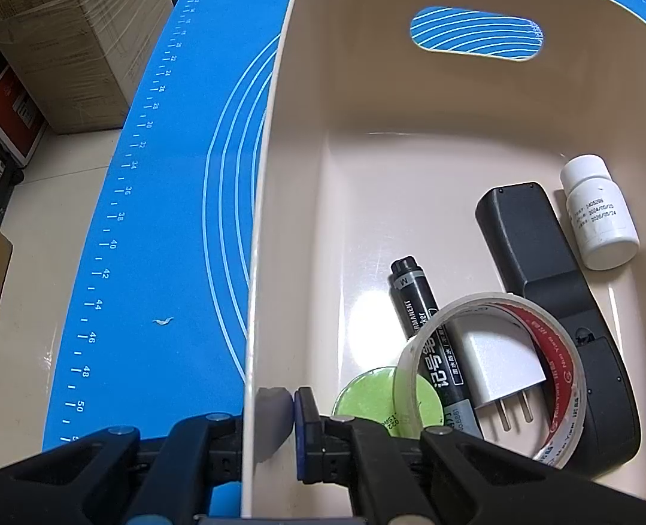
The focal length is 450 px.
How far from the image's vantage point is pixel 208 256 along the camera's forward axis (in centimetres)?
24.6

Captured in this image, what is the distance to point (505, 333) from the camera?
194 millimetres

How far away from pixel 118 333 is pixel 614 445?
26.8 centimetres

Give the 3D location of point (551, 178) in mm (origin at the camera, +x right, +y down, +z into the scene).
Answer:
(153, -57, 267)

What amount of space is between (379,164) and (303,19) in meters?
0.113

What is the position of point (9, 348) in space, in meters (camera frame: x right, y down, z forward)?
(-0.595, 0.158, 0.687)

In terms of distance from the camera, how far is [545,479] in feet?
0.213

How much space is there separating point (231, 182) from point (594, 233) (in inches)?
8.51

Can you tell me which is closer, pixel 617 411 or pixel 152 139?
pixel 617 411

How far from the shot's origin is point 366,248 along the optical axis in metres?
0.245

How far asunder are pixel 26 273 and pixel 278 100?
0.863 meters

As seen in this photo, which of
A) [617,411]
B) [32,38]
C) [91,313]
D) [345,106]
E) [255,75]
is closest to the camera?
[617,411]

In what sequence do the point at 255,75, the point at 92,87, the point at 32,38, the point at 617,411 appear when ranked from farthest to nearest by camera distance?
the point at 92,87 → the point at 32,38 → the point at 255,75 → the point at 617,411

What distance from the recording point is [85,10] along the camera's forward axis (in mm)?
639

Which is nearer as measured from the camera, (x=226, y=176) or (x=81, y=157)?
(x=226, y=176)

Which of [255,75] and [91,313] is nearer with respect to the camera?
[91,313]

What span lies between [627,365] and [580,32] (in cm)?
19.1

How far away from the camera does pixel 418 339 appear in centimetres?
18.3

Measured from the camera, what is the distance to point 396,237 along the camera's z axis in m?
0.249

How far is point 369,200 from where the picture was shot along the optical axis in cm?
26.0

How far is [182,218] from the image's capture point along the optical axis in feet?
0.846

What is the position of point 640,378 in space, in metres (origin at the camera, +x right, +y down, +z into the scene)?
(0.179, 0.060, 0.196)
